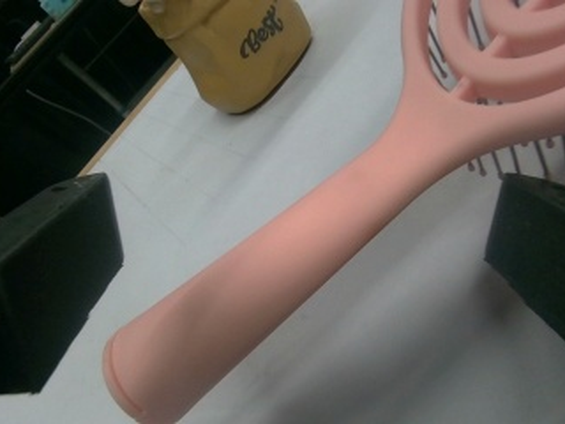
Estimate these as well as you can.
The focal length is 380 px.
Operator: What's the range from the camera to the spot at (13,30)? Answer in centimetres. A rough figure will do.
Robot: ~138 cm.
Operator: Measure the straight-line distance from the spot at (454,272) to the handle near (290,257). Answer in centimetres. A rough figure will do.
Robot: ~6 cm.
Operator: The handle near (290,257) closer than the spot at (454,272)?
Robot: Yep.
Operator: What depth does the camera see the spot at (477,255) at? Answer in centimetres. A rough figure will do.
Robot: ~11 cm.
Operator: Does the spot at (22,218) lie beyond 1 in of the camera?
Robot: Yep.
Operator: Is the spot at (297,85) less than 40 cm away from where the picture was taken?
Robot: Yep.
